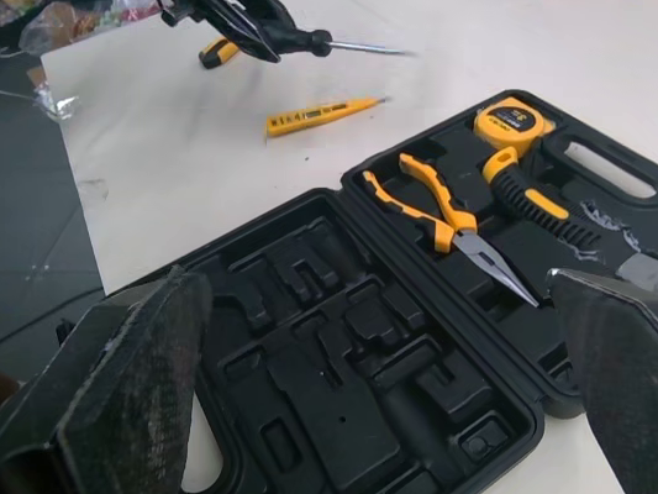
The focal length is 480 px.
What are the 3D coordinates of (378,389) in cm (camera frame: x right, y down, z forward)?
(2.7, 8.0, 27.3)

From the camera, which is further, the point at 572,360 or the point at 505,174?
the point at 505,174

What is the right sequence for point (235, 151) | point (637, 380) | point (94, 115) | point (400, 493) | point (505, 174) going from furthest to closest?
point (94, 115) → point (235, 151) → point (505, 174) → point (400, 493) → point (637, 380)

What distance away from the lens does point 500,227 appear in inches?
13.01

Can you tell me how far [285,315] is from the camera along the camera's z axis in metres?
0.323

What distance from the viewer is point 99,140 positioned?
0.528 m

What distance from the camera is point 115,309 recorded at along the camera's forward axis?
7.4cm

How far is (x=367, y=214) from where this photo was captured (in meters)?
0.352

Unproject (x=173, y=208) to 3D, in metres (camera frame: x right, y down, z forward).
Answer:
(-0.138, -0.035, 0.435)

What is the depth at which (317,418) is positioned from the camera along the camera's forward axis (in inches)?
10.44

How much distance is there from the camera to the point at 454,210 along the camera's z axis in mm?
336

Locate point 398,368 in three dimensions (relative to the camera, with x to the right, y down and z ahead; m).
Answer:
(0.040, 0.070, 0.280)

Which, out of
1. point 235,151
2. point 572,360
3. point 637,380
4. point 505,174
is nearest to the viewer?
point 637,380

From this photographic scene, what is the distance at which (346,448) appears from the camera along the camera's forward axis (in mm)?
253

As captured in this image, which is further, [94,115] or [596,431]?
[94,115]

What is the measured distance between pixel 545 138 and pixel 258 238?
0.232m

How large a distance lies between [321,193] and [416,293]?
11.4cm

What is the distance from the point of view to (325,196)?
36.8cm

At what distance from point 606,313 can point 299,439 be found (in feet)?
0.731

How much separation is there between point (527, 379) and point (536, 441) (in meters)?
0.034

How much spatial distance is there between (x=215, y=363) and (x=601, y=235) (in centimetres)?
25.9

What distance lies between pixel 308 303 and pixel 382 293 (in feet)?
0.164

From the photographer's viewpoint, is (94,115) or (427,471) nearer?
(427,471)
